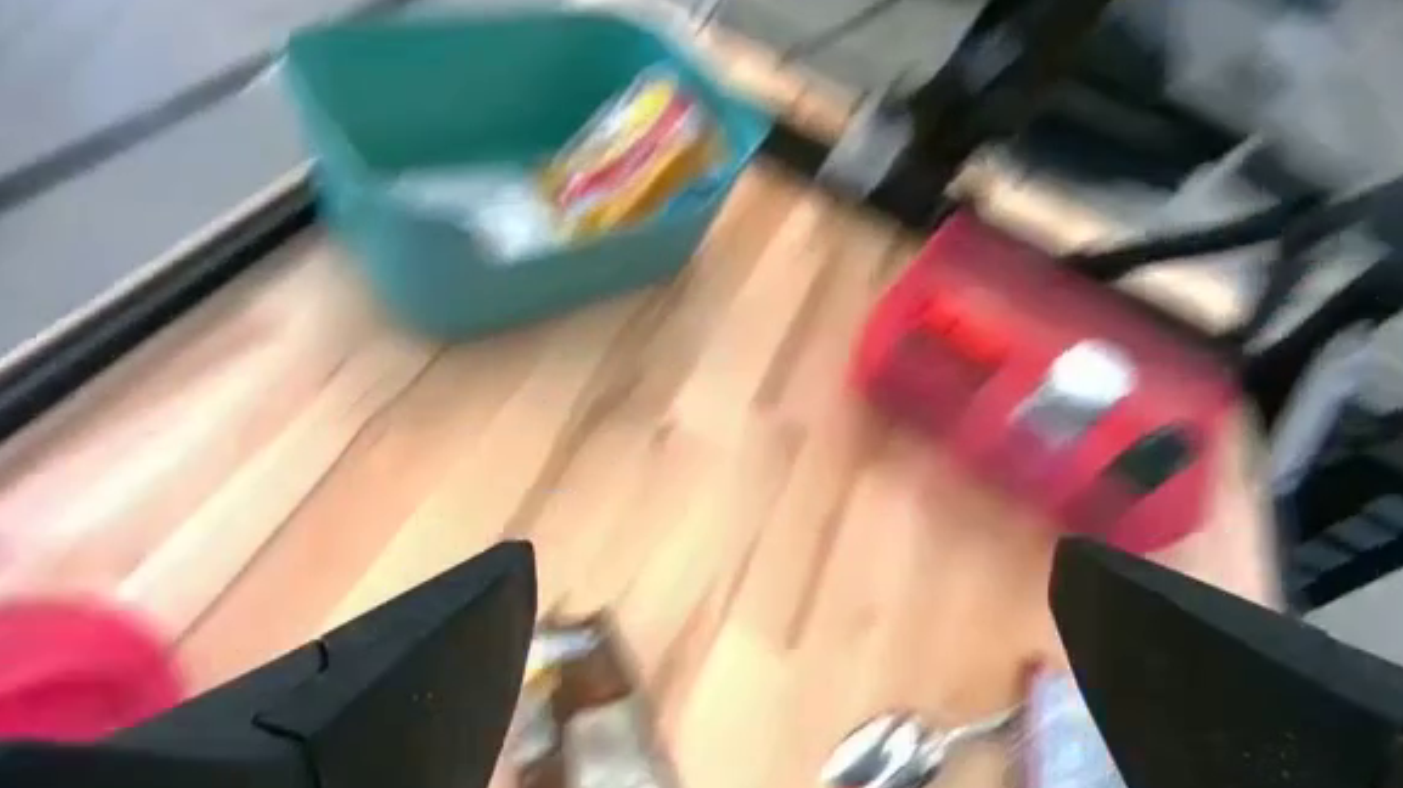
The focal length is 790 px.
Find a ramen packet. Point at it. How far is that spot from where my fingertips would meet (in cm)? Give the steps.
Where the fingertips would meet: pixel (797, 570), depth ≈ 11.0 cm
Ramen packet: pixel (645, 149), depth ≈ 54.3 cm
Forward = object depth - fingertip depth = 54.3 - 11.0 = 43.3 cm
Right of the fingertips ≈ -6.5 cm
Down from the fingertips ≈ -21.5 cm
Distance = √(forward² + right² + down²) = √(43.3² + (-6.5)² + (-21.5)²) = 48.8 cm
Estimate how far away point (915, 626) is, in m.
0.472
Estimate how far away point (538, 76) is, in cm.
57.3
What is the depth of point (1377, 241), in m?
0.593
